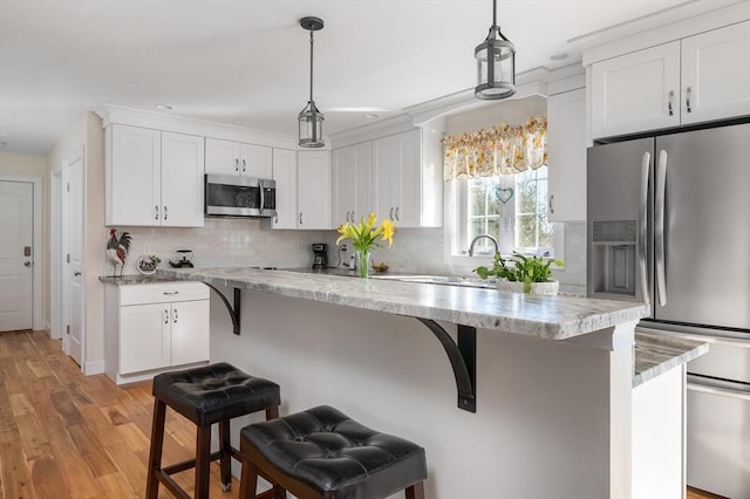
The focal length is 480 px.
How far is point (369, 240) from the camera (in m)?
2.113
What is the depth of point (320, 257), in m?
5.703
